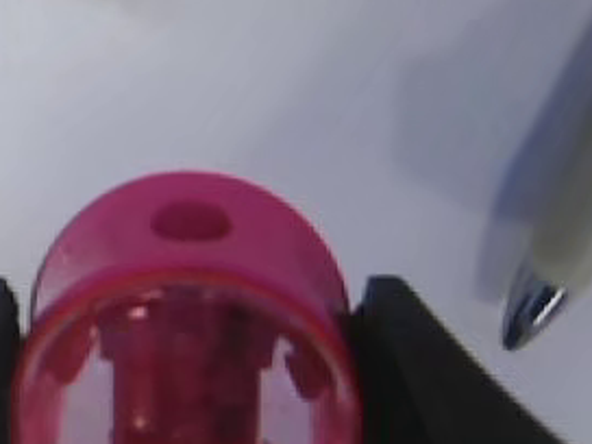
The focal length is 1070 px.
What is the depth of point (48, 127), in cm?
18.4
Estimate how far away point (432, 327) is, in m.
0.102
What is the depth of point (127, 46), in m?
0.176
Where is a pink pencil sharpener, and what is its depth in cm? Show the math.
Pixel: (188, 397)
Opposite edges: (20, 360), (349, 360)
Size in the image = 349 - 20 = 329 px
Actual size ≈ 3.2 cm
Distance = focal length · actual size / size in the image = 1070 · 3.2 / 329 = 10.4 cm
